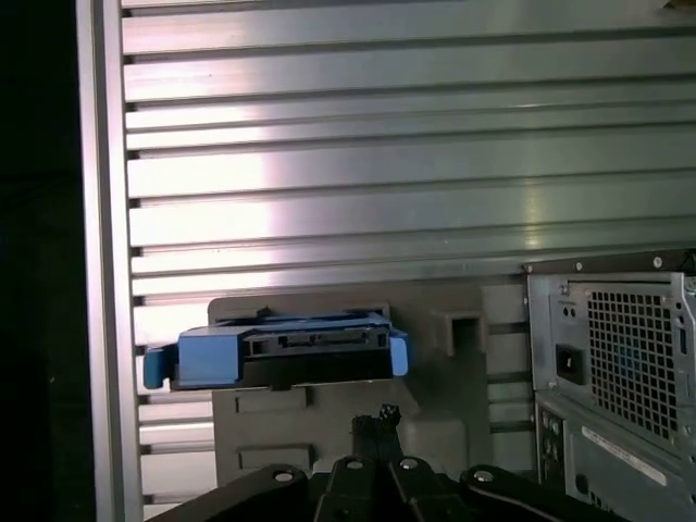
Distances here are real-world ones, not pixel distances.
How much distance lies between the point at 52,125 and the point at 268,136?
1.115 meters

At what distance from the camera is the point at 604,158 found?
0.353 m

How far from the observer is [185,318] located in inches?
13.61

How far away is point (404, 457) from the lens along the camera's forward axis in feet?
0.385

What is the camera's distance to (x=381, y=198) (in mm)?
350

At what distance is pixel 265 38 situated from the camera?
1.154 feet

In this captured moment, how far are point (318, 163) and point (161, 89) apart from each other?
0.143 metres

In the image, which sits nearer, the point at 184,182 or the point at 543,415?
the point at 543,415

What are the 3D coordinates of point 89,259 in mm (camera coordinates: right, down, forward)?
(-209, -5, 345)

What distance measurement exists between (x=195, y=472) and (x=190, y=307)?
0.433ft

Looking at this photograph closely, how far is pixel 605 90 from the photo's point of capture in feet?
1.164

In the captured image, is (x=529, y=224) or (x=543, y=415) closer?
(x=543, y=415)

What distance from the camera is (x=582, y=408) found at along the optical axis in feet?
0.949

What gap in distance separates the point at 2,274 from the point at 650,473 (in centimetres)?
143.3

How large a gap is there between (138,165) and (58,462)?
115.6cm

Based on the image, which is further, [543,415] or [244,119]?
[244,119]

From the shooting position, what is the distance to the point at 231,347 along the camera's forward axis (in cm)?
18.8

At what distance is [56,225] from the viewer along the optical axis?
45.12 inches

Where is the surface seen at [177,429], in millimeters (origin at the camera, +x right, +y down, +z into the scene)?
(-137, 131, 343)

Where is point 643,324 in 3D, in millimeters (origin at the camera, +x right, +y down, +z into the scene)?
(153, 31, 221)

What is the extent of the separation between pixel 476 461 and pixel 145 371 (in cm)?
26.9
